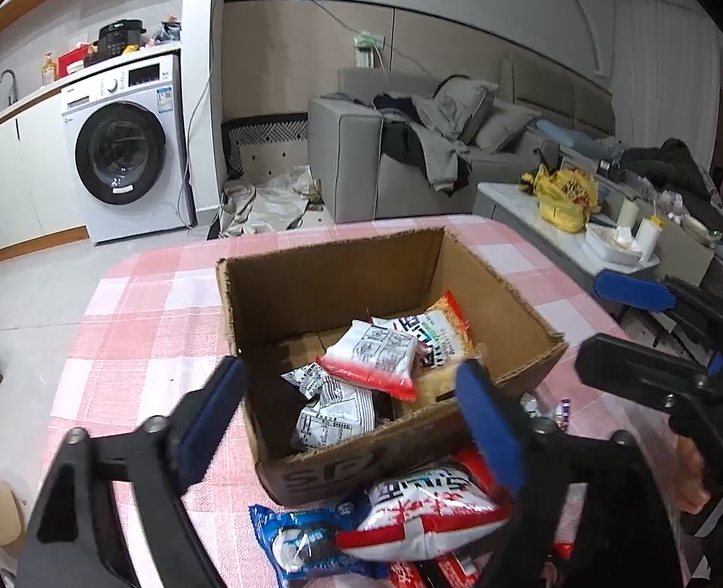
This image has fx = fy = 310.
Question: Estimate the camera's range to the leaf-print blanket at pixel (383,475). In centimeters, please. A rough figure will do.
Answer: No leaf-print blanket in this image.

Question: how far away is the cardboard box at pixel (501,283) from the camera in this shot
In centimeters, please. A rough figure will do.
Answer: 27

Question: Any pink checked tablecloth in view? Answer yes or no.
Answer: Yes.

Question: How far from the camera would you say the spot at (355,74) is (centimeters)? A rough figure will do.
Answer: 184

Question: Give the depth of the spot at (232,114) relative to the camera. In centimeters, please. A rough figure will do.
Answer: 185

